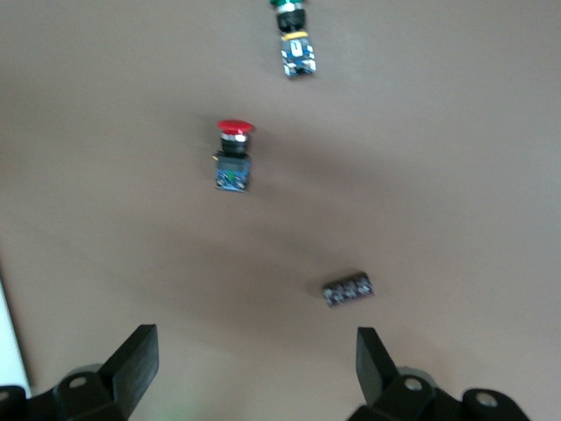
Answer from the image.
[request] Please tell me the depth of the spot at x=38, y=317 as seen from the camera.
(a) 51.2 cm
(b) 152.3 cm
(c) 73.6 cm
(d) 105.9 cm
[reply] a
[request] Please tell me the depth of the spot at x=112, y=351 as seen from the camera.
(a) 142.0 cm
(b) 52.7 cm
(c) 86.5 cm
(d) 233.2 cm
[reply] b
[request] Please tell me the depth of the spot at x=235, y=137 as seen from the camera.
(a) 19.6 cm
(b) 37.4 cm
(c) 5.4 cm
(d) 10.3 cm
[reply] b
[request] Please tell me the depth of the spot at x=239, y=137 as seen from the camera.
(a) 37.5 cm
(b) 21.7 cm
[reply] a
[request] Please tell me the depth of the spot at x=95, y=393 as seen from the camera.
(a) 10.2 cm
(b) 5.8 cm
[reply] a
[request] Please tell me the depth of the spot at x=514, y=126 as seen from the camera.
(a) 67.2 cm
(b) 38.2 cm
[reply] b
